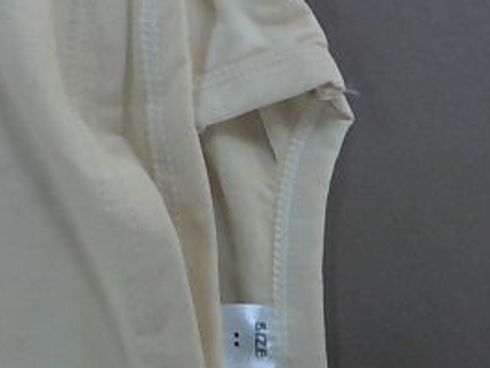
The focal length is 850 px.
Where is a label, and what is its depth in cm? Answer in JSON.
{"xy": [246, 324], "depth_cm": 26.0}
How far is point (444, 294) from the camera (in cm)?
25.9
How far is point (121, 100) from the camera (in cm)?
30.0
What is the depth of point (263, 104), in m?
0.280
